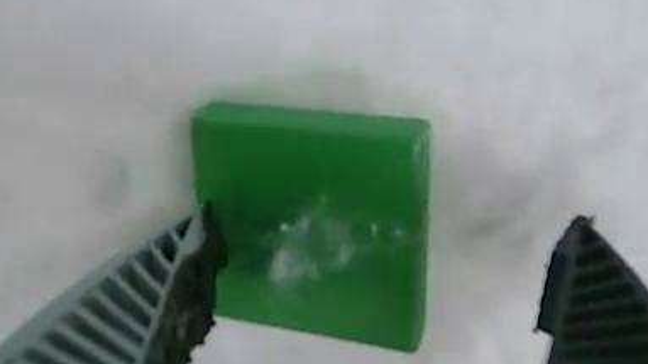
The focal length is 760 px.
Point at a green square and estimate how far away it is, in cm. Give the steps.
Position in the image: (312, 226)
Edges: (300, 330), (316, 110)
Span in pixels = √((316 − 300)² + (330 − 110)²) = 221 px
Actual span ≈ 3.5 cm
Distance = focal length × actual span / span in pixels = 760 × 3.5 / 221 = 12.0 cm
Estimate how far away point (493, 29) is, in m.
0.115
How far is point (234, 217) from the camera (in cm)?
11.9
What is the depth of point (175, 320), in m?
0.103
